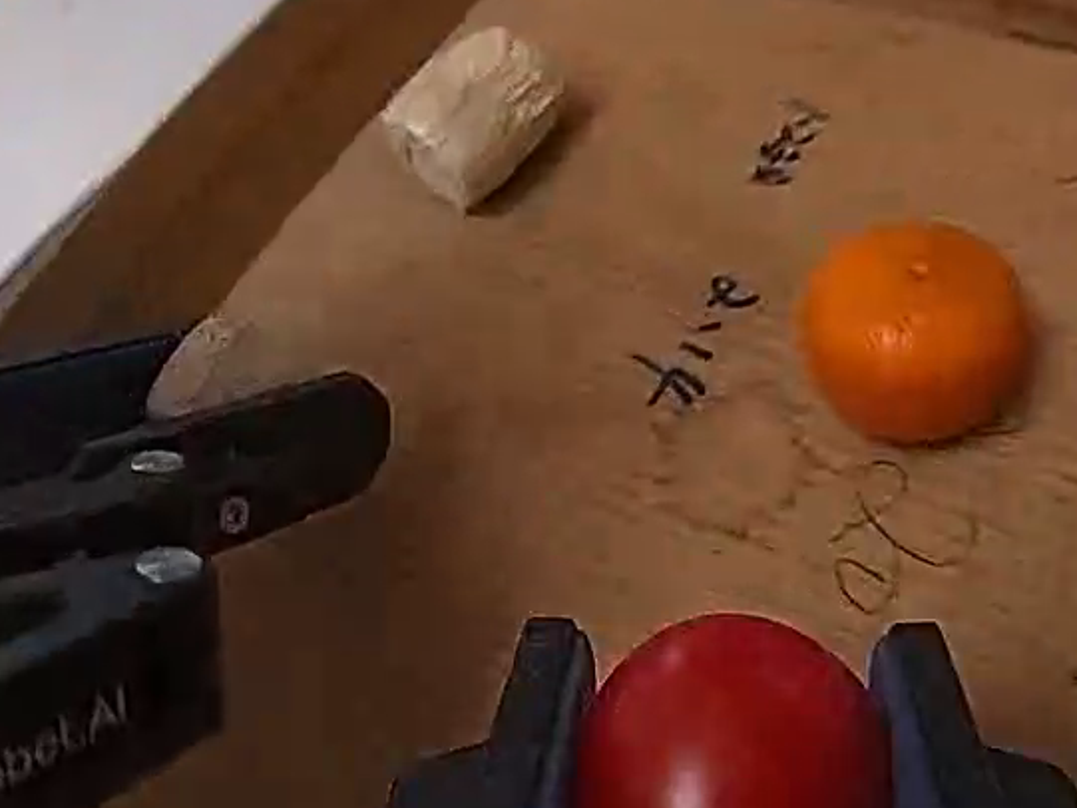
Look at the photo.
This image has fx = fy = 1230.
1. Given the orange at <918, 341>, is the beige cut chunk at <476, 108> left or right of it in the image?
left
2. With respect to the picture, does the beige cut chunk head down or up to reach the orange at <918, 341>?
down
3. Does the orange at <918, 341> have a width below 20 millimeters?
no
